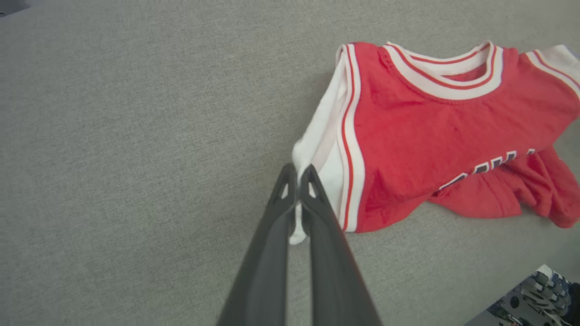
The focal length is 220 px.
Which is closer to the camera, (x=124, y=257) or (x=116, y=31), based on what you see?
(x=124, y=257)

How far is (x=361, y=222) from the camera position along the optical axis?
19.6 centimetres

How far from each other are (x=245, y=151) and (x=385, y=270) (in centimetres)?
17.4

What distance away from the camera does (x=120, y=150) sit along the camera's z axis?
0.191 metres

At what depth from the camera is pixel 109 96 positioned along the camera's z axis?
200 mm

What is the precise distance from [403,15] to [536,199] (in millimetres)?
248

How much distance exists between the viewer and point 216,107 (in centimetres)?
20.8

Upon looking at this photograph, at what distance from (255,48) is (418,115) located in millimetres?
171

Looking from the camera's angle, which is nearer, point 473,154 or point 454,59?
point 473,154

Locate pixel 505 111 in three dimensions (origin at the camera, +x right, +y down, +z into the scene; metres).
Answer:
(0.206, -0.042, 0.203)

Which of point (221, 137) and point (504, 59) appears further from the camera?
point (504, 59)

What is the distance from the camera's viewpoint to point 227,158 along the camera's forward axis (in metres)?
0.200

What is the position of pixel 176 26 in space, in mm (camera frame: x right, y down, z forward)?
(-117, -132, 224)

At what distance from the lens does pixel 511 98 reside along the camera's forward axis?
0.688 feet

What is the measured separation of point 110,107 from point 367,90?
9.15 inches

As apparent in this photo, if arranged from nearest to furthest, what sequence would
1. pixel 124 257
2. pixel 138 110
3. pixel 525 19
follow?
pixel 124 257
pixel 138 110
pixel 525 19

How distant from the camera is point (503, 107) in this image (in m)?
0.206

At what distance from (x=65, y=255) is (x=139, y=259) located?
6.2 centimetres

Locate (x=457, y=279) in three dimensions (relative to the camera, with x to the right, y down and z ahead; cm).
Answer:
(17.3, 13.0, 22.2)

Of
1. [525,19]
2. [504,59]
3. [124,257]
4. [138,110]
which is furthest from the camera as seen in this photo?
[525,19]

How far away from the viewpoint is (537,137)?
199 mm

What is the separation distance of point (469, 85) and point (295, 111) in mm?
170

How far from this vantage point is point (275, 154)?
0.206 meters
